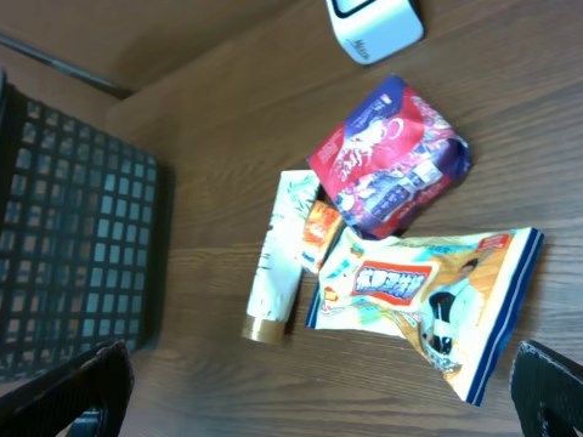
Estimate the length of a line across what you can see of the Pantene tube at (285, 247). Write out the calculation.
True size: about 20.7 cm
Opposite edges: (261, 341), (305, 170)
Size in the image = sqrt((305 - 261)^2 + (341 - 170)^2) = 177 px
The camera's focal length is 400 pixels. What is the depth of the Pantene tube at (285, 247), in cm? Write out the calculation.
Depth = focal length * true size / size in the image = 400 * 20.7 / 177 = 46.8 cm
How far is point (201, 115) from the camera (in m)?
0.708
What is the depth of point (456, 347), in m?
0.280
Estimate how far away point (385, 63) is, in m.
0.467
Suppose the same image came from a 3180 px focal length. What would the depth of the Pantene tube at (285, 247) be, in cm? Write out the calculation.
Depth = focal length * true size / size in the image = 3180 * 20.7 / 177 = 371.9 cm
